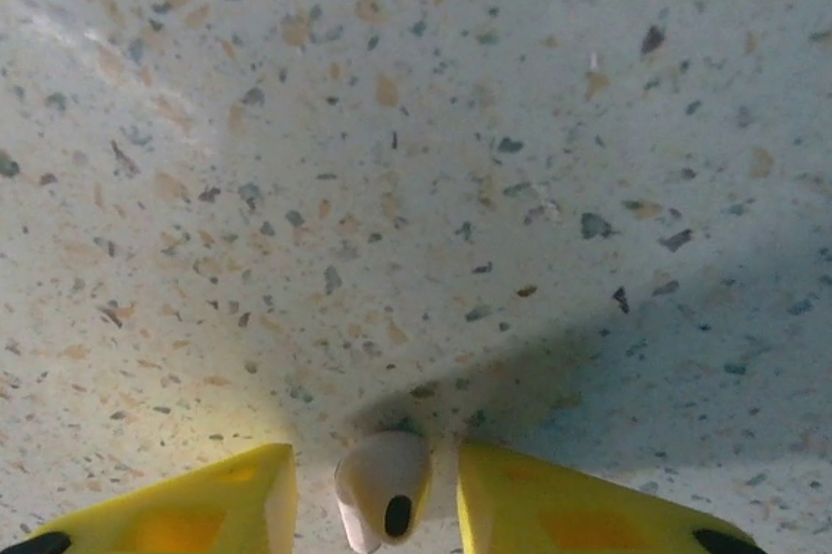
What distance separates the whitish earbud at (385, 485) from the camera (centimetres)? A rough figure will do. 8 cm
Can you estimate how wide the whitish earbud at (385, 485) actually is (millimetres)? 14 mm
